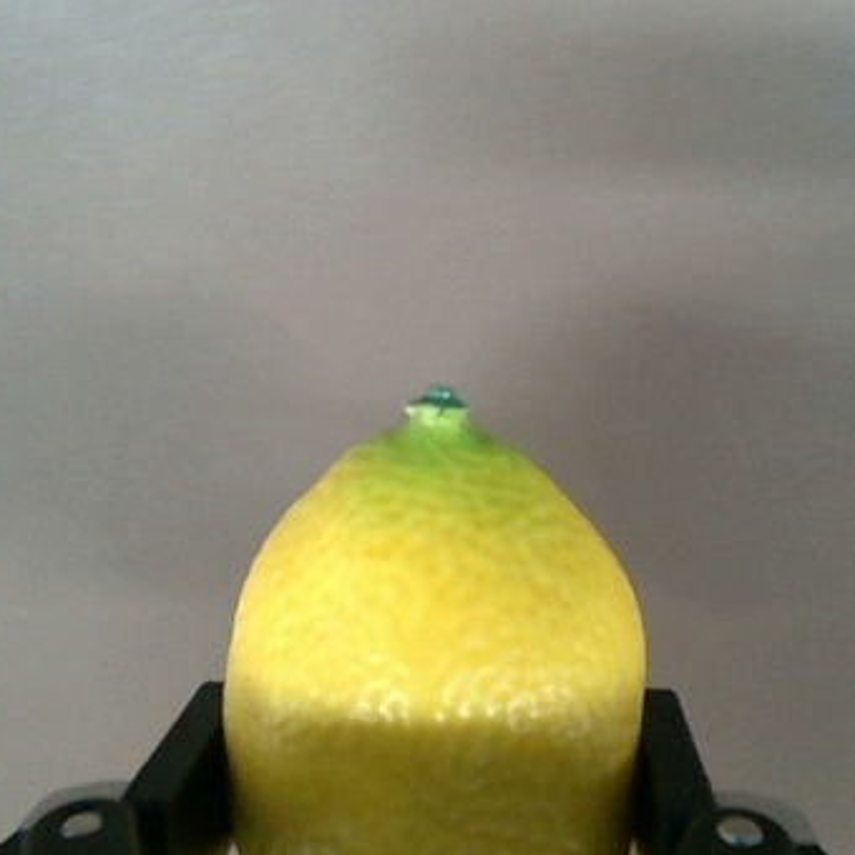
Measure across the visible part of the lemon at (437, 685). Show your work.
Physical span ≈ 5.7 cm
Opposite edges: (227, 685), (642, 685)
Span in pixels = 642 - 227 = 415 px
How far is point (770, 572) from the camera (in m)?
0.286
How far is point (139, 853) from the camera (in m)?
0.112
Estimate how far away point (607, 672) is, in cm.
12.9
